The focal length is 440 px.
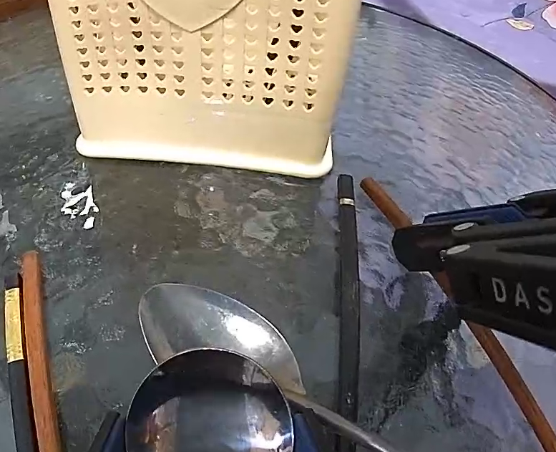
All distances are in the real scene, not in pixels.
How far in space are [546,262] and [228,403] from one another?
0.271 feet

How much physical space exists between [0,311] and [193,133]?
118 mm

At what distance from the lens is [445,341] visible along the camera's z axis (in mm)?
158

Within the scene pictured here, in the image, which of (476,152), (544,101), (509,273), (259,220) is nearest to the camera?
(509,273)

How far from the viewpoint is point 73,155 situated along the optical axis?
217mm

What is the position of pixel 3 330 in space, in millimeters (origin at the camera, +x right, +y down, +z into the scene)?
(-101, 36, 136)

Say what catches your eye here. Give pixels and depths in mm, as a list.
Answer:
- brown chopstick [31,355]: 123 mm
- holder [207,4]: 158 mm
- round steel spoon [210,434]: 102 mm
- black chopstick [348,298]: 164 mm

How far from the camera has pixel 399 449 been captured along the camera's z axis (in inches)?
4.82

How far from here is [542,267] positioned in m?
0.070

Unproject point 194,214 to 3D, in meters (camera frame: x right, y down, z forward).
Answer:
(-0.036, -0.005, 0.191)

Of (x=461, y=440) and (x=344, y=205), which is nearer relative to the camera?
(x=461, y=440)

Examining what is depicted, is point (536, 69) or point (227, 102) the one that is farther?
point (536, 69)

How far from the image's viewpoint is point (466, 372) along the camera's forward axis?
14.9 centimetres

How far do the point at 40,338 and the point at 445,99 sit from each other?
0.330 m

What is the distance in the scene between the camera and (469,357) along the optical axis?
0.507 ft

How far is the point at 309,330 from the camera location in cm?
15.4

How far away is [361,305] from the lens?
16.5 cm

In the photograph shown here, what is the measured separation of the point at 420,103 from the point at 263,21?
0.187 metres
